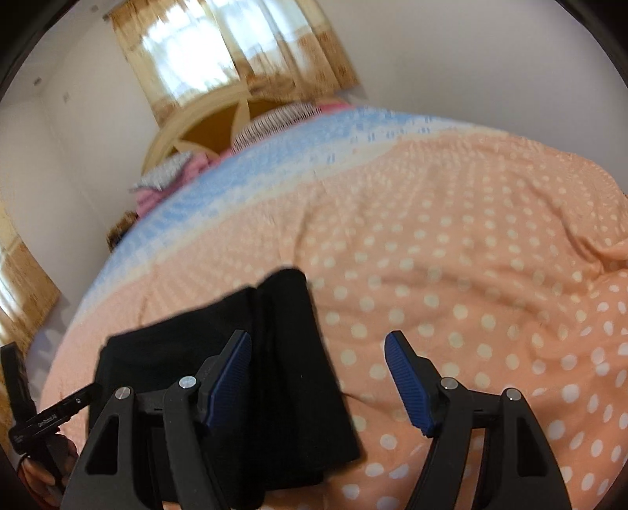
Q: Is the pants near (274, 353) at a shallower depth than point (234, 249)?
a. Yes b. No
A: a.
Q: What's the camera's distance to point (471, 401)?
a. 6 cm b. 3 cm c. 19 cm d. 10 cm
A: a.
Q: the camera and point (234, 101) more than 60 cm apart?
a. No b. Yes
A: b.
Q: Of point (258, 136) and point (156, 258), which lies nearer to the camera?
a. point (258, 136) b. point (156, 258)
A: b.
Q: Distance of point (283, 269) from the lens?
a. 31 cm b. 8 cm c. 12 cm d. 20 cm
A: d.
